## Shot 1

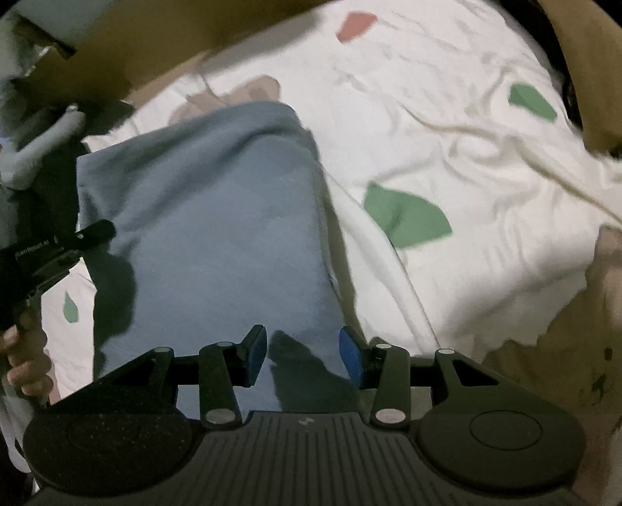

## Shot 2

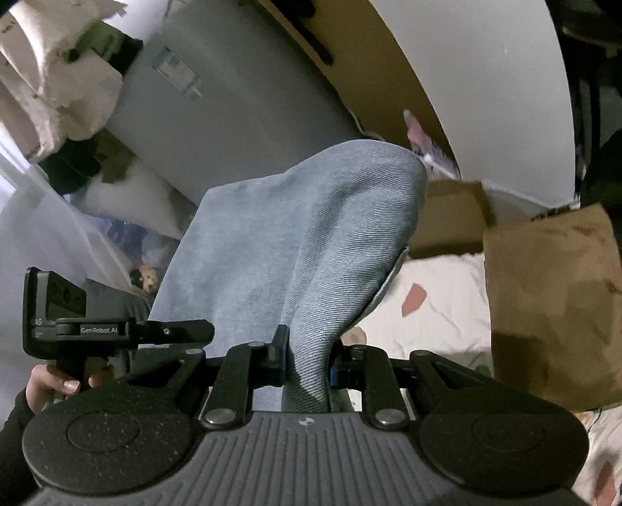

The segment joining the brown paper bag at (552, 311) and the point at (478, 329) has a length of 17.7 cm.
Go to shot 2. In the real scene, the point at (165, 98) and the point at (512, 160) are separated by 68.6 cm, point to point.
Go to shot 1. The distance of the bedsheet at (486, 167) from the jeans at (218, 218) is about 21.3 cm.
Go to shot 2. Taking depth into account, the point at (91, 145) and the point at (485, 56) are 90.1 cm apart.
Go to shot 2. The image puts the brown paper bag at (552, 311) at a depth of 31.6 cm.
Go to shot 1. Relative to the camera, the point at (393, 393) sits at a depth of 6.8 cm.
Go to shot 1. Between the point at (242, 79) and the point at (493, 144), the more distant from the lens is the point at (242, 79).
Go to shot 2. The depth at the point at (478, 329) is 48.1 cm.
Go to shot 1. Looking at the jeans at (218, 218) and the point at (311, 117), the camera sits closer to the jeans at (218, 218).
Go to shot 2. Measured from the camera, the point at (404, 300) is 62.4 cm away.
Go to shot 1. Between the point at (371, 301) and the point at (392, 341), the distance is 3.4 cm.
